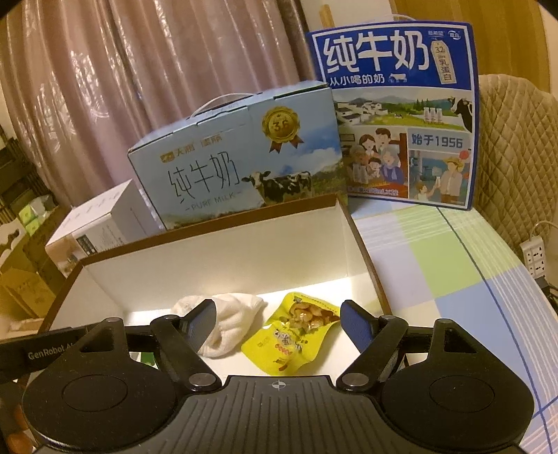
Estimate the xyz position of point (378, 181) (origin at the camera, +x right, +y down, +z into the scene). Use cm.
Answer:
(15.9, -9.6, 38.9)

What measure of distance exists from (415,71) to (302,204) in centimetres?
23.9

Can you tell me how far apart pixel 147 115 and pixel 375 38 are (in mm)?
1189

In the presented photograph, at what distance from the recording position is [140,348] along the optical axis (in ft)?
0.263

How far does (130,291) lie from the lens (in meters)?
0.314

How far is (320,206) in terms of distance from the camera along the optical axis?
24.3cm

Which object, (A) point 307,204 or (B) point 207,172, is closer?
(A) point 307,204

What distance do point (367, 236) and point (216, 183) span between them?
22.1 cm

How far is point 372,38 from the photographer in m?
0.246

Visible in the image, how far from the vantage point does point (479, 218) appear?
12.37 inches

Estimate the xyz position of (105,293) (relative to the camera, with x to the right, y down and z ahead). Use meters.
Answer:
(-0.256, 0.076, 0.316)

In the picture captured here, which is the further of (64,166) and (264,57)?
(64,166)

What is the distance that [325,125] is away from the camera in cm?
30.6

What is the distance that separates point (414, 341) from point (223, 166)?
30.1 cm

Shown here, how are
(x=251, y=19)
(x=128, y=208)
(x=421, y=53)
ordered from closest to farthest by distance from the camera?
(x=421, y=53)
(x=128, y=208)
(x=251, y=19)

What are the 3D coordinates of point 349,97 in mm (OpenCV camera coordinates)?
(100, -205, 321)

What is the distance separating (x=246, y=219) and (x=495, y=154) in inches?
19.66

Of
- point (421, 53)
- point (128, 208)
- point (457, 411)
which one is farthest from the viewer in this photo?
point (128, 208)

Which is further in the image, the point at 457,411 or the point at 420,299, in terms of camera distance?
the point at 420,299

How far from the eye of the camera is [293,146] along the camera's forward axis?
0.318m

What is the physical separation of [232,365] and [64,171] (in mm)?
1664

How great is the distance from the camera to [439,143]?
295 millimetres

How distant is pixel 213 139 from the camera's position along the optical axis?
0.979ft
